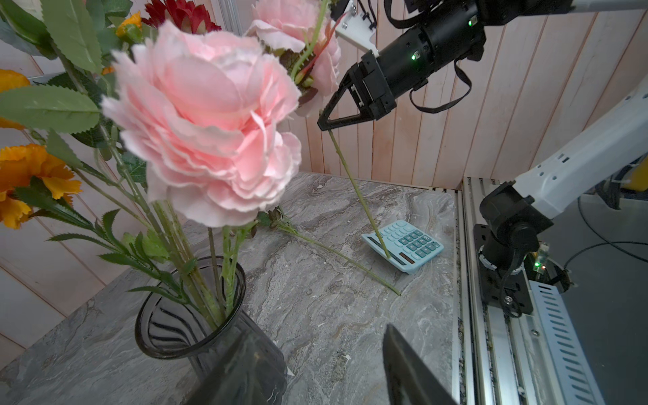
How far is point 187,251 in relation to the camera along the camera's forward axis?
22.8cm

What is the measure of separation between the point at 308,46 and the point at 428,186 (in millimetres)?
695

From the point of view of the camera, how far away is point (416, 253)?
18.01 inches

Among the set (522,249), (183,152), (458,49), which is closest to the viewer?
(183,152)

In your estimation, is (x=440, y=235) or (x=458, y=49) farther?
(x=440, y=235)

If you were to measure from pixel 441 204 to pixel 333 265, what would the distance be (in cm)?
33.5

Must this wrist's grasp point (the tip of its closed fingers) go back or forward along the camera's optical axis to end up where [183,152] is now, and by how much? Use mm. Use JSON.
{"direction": "back", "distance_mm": 18}

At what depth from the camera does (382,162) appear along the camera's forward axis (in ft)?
2.493

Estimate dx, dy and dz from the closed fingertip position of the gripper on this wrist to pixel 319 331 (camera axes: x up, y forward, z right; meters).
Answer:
(-0.148, 0.289, 0.002)

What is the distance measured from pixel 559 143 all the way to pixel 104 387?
1043 mm

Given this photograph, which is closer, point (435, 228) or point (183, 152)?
point (183, 152)

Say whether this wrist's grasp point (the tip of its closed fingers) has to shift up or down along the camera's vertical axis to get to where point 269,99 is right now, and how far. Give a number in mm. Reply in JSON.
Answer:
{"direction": "up", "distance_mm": 90}

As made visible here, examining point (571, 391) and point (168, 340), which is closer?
point (168, 340)

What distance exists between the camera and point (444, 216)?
559 millimetres

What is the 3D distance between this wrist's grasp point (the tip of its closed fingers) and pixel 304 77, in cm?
15.4

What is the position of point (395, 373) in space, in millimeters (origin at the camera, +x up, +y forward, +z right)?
(-53, 77, 26)

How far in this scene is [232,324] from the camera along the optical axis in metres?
0.205

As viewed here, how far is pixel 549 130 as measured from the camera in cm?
55.2

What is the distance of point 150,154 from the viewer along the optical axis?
0.256 feet

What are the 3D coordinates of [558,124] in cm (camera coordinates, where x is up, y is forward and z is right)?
(18.6, 54.1, 57.4)

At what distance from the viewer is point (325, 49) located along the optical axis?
0.500 feet

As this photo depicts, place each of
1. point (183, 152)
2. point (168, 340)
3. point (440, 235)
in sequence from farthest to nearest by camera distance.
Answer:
point (440, 235)
point (168, 340)
point (183, 152)

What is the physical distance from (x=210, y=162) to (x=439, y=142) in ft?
2.351

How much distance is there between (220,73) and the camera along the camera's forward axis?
7.4 centimetres

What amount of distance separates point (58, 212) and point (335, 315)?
0.372m

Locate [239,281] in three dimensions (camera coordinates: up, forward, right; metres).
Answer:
(-0.068, 0.220, -0.076)

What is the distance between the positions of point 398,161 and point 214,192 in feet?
2.400
